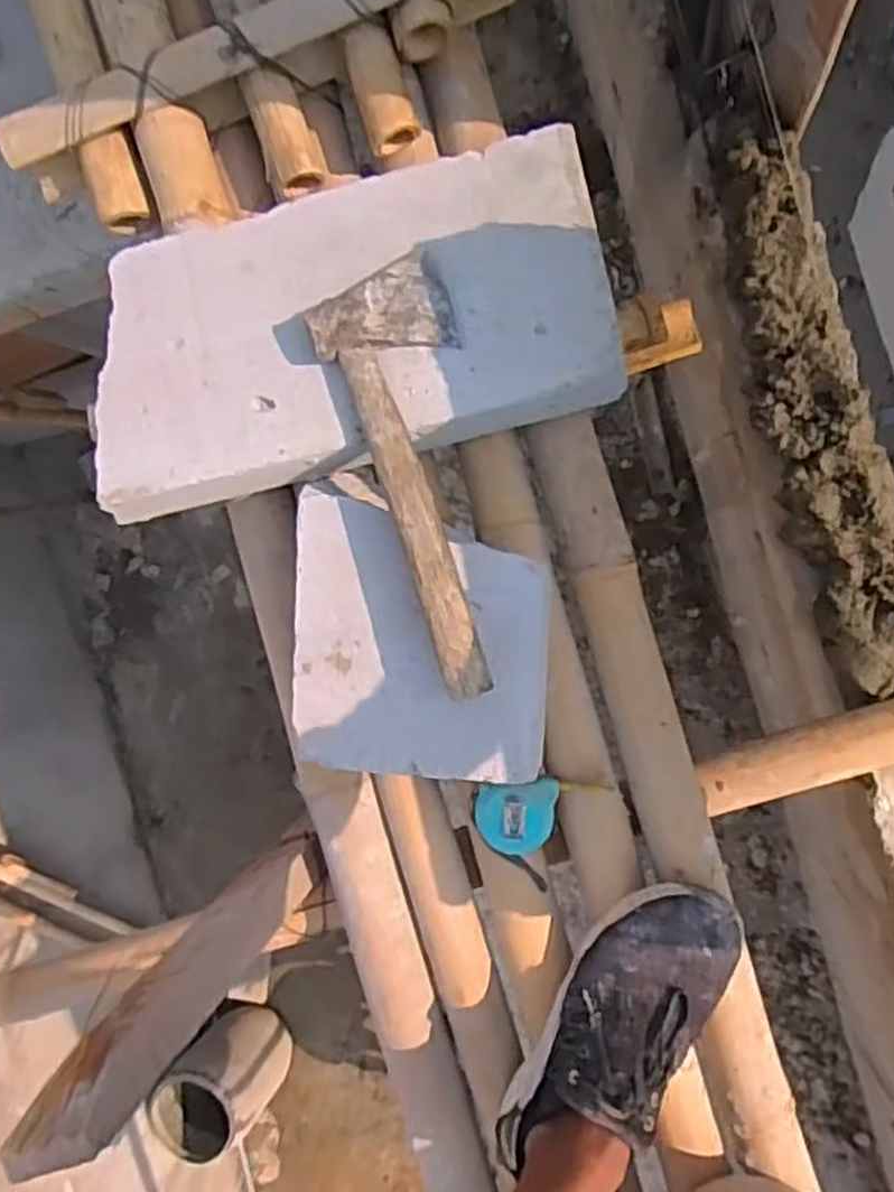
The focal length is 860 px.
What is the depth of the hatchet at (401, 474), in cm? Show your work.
Opposite edges: (338, 295), (491, 685)
Real size ≈ 30.9 cm
Apparent size = √((491 − 338)² + (685 − 295)²) = 419 px
Distance = focal length × real size ÷ apparent size = 860 × 30.9 ÷ 419 = 63.4 cm
